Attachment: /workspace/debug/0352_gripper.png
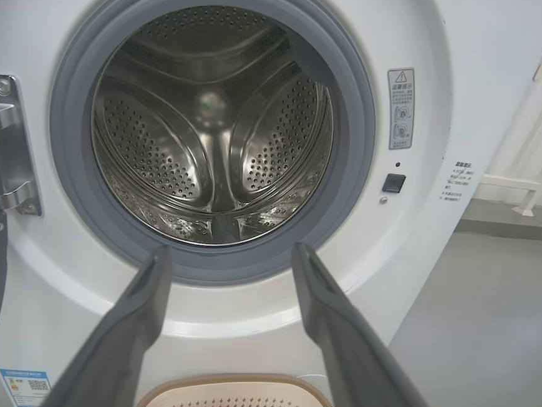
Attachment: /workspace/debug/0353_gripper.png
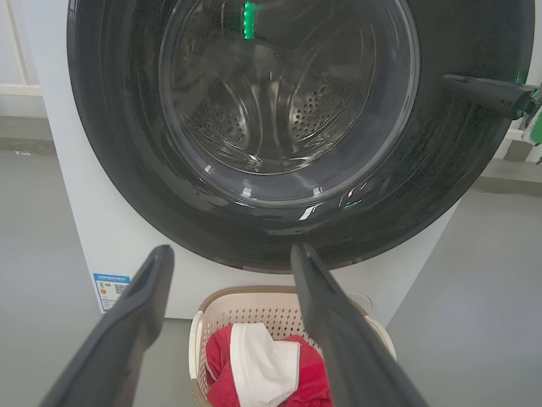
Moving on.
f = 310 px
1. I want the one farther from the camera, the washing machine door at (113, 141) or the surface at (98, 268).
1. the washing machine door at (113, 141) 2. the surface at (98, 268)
2
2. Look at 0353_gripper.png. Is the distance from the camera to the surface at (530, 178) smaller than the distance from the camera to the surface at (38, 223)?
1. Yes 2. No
2
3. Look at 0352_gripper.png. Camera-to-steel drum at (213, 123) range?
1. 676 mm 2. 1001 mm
1
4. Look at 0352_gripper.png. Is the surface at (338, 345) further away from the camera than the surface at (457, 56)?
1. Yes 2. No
2
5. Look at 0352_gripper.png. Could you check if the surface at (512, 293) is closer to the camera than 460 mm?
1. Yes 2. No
2
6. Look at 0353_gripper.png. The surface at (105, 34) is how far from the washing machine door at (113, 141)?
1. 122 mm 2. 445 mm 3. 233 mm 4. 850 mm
1
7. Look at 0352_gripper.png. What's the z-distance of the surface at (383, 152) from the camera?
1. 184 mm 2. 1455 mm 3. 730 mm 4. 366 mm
4
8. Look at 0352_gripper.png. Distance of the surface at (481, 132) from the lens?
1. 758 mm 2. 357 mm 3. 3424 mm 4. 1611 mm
2
